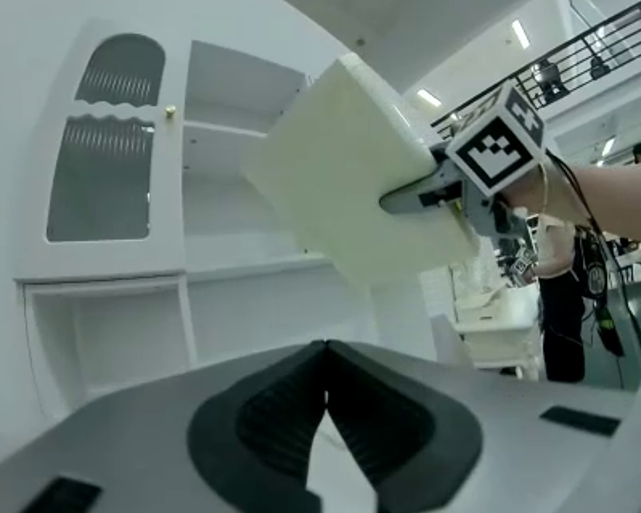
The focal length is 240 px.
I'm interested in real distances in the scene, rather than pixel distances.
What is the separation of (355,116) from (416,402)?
276 mm

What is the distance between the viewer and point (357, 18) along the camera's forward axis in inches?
119.76

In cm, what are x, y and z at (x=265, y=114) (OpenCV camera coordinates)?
(-20.9, -52.8, 80.3)

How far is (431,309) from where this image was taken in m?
1.202

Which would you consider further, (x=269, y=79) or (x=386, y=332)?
(x=386, y=332)

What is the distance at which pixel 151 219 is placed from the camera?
364 mm

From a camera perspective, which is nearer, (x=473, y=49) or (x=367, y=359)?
(x=367, y=359)

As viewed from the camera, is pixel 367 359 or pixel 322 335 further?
pixel 322 335

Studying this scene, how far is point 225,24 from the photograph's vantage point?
0.760 m

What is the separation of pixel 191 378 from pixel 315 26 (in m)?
1.919

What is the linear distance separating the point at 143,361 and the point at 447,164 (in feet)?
2.322

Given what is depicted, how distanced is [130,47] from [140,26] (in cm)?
8.5

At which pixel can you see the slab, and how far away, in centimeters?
[344, 187], 32.7 centimeters

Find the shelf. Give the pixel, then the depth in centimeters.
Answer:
[191,275], 44.0 centimeters

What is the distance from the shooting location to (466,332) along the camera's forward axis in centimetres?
120.8

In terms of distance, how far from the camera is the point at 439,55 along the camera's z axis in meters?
3.504

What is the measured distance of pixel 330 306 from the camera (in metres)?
0.842

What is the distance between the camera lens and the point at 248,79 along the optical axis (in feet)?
2.068

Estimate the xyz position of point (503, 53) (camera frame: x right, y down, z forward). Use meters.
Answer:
(3.773, -3.948, 3.153)
